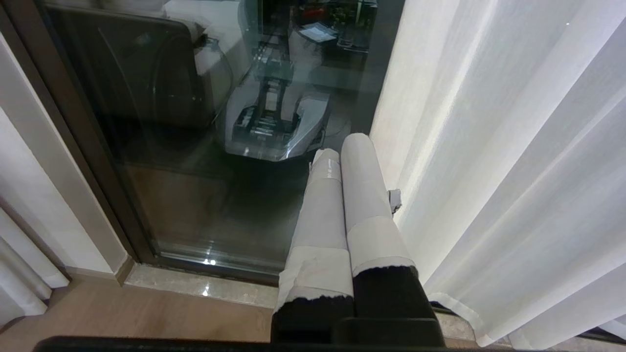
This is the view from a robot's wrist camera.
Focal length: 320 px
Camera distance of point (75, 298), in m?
~1.098 meters.
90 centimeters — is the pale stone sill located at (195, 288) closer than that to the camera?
No.
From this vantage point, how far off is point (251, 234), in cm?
~100.1 centimeters.
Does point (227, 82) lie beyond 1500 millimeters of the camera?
No.
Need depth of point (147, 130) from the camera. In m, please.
~0.764 meters.
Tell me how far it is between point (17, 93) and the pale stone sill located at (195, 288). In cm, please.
~75.6 centimeters.
